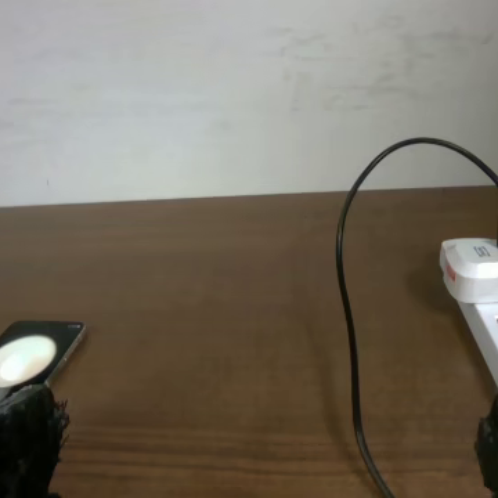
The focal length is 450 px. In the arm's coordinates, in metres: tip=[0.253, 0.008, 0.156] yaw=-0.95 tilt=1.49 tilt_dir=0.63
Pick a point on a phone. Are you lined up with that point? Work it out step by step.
Phone: pixel (22, 360)
Going straight down, the gripper lands: below the picture
Offset right in the picture ≈ -0.217 m
Offset up in the picture ≈ 0.199 m
Picture right, in the arm's axes = (cos(yaw), sin(yaw)) = (cos(-0.95), sin(-0.95)) = (0.582, -0.813)
Picture up, in the arm's axes = (-sin(yaw), cos(yaw)) = (0.813, 0.582)
Move = offset right * picture right + offset up * picture up = -0.217 * (0.582, -0.813) + 0.199 * (0.813, 0.582) = (0.035, 0.292) m
New position = tip + move = (0.253, 0.008) + (0.035, 0.292) = (0.288, 0.300) m
Distance to move = sqrt(0.035^2 + 0.292^2) = 0.294 m
Lined up (within 0.02 m)? 0.294 >= 0.02, so no
